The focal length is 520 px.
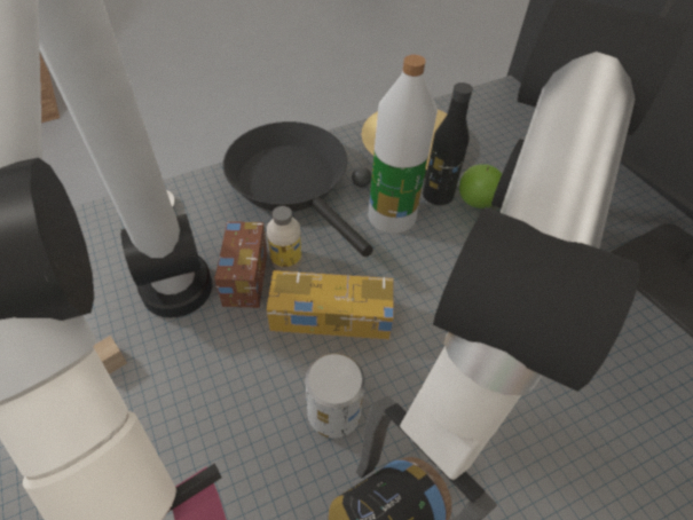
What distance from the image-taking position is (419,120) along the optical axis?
0.759m

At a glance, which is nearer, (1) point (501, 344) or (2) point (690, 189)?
(1) point (501, 344)

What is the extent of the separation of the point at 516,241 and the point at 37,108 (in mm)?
329

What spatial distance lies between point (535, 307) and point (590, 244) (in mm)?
80

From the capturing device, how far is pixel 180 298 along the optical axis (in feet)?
2.611

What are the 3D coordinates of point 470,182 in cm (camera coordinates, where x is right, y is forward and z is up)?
(21.9, 94.0, 13.8)

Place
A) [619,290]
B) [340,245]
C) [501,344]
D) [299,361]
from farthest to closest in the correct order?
[340,245] → [299,361] → [501,344] → [619,290]

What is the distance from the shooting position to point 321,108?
2.520 m

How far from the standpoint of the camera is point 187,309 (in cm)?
80.4

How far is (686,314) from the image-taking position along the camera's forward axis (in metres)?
0.841

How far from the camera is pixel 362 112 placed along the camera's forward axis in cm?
250.3

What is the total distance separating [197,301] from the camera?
80.9 centimetres

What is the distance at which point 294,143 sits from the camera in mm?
1079

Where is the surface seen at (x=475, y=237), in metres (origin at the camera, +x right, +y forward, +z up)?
(0.095, 0.391, 0.017)

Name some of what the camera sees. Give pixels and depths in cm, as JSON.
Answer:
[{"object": "can", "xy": [335, 394], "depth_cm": 62.8}, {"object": "jar", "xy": [393, 503], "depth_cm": 52.7}, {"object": "bottle", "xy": [284, 241], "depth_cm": 81.5}, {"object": "pan", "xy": [291, 171], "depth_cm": 103.1}]

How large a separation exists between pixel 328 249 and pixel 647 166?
532 mm

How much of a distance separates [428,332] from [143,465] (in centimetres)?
58.0

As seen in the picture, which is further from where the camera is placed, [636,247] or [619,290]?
[636,247]
